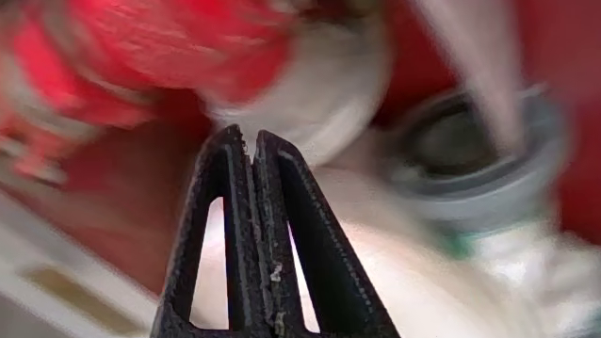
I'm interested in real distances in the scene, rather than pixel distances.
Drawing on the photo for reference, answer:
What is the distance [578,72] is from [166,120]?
281 mm

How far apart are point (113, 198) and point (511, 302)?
0.28 meters

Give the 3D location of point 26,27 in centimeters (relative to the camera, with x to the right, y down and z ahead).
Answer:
(-13.4, -6.9, 28.0)

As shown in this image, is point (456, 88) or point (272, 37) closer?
point (272, 37)

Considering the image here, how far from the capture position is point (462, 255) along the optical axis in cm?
42.2

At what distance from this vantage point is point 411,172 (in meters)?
0.39

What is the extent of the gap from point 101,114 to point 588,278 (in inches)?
15.54

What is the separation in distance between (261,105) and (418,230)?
6.11 inches

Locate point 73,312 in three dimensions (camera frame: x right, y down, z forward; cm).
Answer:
(-14.7, 9.2, 37.6)

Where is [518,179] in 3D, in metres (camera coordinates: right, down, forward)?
(0.119, 0.005, 0.366)

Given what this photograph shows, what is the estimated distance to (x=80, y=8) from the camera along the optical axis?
0.25m

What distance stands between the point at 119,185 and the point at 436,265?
0.22 metres

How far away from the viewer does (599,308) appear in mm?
512

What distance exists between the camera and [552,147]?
1.221ft

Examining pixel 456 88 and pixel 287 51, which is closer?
pixel 287 51

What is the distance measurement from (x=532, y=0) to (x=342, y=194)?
0.16 metres

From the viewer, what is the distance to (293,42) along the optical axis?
28.7 centimetres

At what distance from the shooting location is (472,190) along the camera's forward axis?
0.37 metres

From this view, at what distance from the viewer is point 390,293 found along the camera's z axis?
1.410ft

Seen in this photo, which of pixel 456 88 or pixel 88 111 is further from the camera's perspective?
pixel 456 88

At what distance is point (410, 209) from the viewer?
0.39 metres
